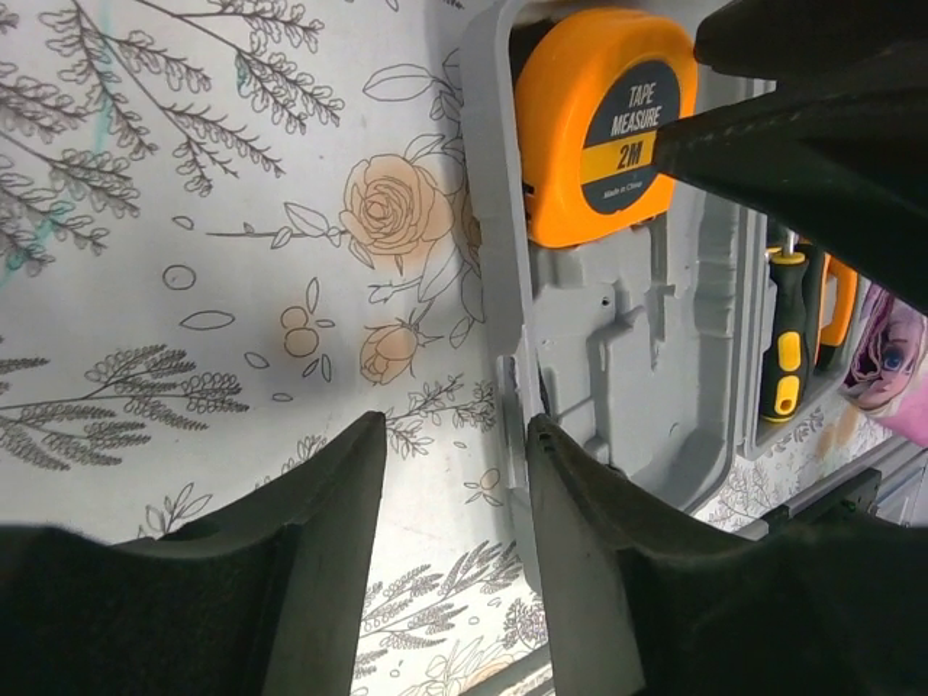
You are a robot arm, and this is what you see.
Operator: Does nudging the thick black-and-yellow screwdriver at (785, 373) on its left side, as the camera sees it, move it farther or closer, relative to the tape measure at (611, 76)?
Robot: Farther
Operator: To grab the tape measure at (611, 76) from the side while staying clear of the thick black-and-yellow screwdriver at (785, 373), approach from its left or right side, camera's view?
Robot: Left
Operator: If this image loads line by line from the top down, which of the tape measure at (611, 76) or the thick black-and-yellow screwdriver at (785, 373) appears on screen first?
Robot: The tape measure
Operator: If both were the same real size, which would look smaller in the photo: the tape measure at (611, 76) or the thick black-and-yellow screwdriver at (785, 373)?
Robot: The thick black-and-yellow screwdriver
